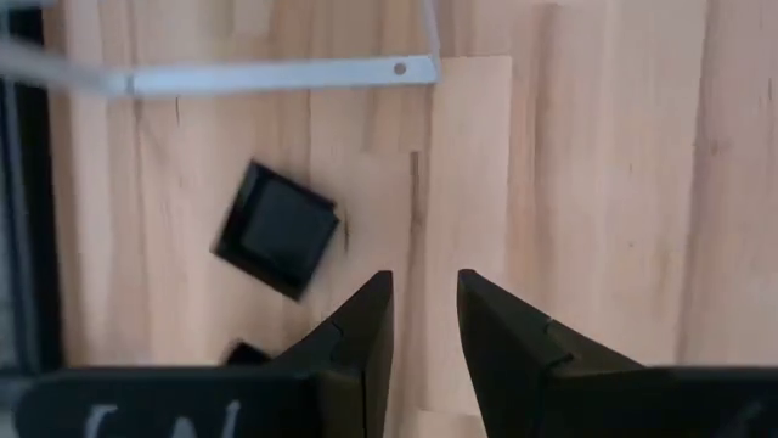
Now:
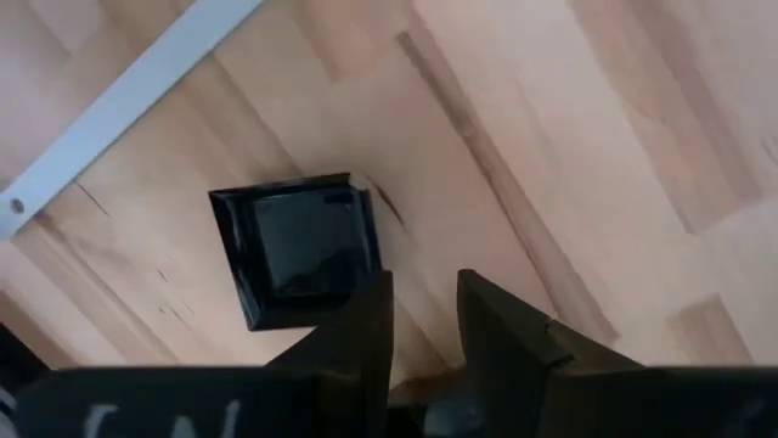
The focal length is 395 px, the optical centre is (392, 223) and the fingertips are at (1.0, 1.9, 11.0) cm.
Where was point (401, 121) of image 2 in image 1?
[384, 196]
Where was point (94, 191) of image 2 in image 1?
[182, 106]
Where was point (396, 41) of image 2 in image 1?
[410, 155]
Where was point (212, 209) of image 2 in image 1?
[244, 169]
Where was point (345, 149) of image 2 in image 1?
[344, 189]
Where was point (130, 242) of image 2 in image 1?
[177, 148]
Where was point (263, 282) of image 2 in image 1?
[237, 231]
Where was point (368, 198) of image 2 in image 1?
[336, 226]
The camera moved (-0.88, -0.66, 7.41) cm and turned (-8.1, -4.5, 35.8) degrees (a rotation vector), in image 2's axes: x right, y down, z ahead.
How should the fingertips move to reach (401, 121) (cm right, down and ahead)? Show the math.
Match in image 1: (384, 196)
Lens distortion: small
Corrected for the turn = (384, 196) rotated by (8.1, 4.5, -35.8) degrees = (382, 143)
Shift in y = 143 - 121 = 22 px
Pixels from centre = 143 - 223 = -80 px
Depth = (focal length * move down - pixels from centre * move ahead) / shift = (395 * (-0.66) - (-80) * 7.41) / 22 = (-260.7 - (-592.8)) / 22 = 332.1 / 22 = 15.1 cm
Right of the camera = (x - centre x) * depth / focal length = (401 - 392) * 15.1 / 395 = 0.3 cm
Down from the camera = (y - centre y) * depth / focal length = (121 - 223) * 15.1 / 395 = -3.9 cm
Offset = (right, down, depth) - fingertips = (0.3, -3.9, 15.1) - (1.0, 1.9, 11.0) = (-0.7, -5.8, 4.1) cm
Between the fingers? no
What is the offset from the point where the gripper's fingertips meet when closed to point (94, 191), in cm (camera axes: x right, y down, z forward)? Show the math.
Match in image 1: (182, 106)
Lens distortion: small
Corrected for the turn = (182, 106) rotated by (8.1, 4.5, -35.8) degrees = (169, 190)
Shift in x = 169 - 94 = 75 px
Pixels from centre = 169 - 392 = -223 px
Depth = (focal length * move right - pixels from centre * move ahead) / shift = (395 * (-0.88) - (-223) * 7.41) / 75 = (-347.6 - (-1652.43)) / 75 = 1304.83 / 75 = 17.4 cm
Right of the camera = (x - centre x) * depth / focal length = (94 - 392) * 17.4 / 395 = -13.1 cm
Down from the camera = (y - centre y) * depth / focal length = (191 - 223) * 17.4 / 395 = -1.4 cm
Offset = (right, down, depth) - fingertips = (-13.1, -1.4, 17.4) - (1.0, 1.9, 11.0) = (-14.1, -3.3, 6.4) cm
Between the fingers? no
